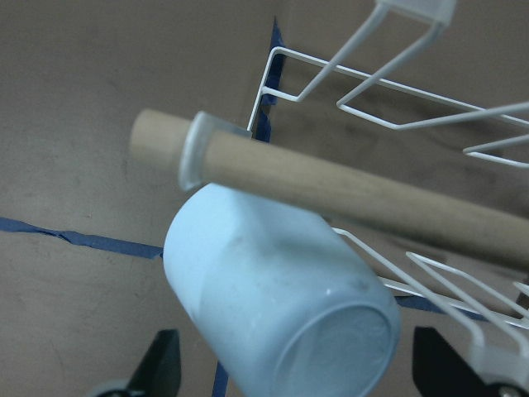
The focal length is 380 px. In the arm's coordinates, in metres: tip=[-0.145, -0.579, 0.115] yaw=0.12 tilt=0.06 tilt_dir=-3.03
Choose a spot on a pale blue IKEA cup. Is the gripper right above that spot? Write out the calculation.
Pale blue IKEA cup: pixel (273, 297)
Where the gripper would land: (292, 264)
Offset right in the picture ~ -0.007 m
Offset up in the picture ~ 0.032 m (measured in the arm's xy plane; from this camera angle, the point appears below the landing spot)
Picture right, in the arm's axes = (cos(yaw), sin(yaw)) = (cos(0.12), sin(0.12)) = (0.993, 0.120)
Picture up, in the arm's axes = (-sin(yaw), cos(yaw)) = (-0.120, 0.993)
Move = offset right * picture right + offset up * picture up = -0.007 * (0.993, 0.120) + 0.032 * (-0.120, 0.993) = (-0.011, 0.031) m
New position = tip + move = (-0.145, -0.579) + (-0.011, 0.031) = (-0.156, -0.548) m
Length of the move = sqrt((-0.011)**2 + 0.031**2) = 0.033 m
Lined up (within 0.02 m)? 0.033 >= 0.02, so no
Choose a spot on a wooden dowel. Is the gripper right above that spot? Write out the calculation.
Wooden dowel: pixel (371, 189)
Where the gripper would land: (292, 264)
Offset right in the picture ~ 0.017 m
Offset up in the picture ~ 0.067 m
Picture right, in the arm's axes = (cos(yaw), sin(yaw)) = (cos(0.12), sin(0.12)) = (0.993, 0.120)
Picture up, in the arm's axes = (-sin(yaw), cos(yaw)) = (-0.120, 0.993)
Move = offset right * picture right + offset up * picture up = 0.017 * (0.993, 0.120) + 0.067 * (-0.120, 0.993) = (0.009, 0.069) m
New position = tip + move = (-0.145, -0.579) + (0.009, 0.069) = (-0.136, -0.510) m
Length of the move = sqrt(0.009**2 + 0.069**2) = 0.070 m
Lined up (within 0.02 m)? 0.070 >= 0.02, so no
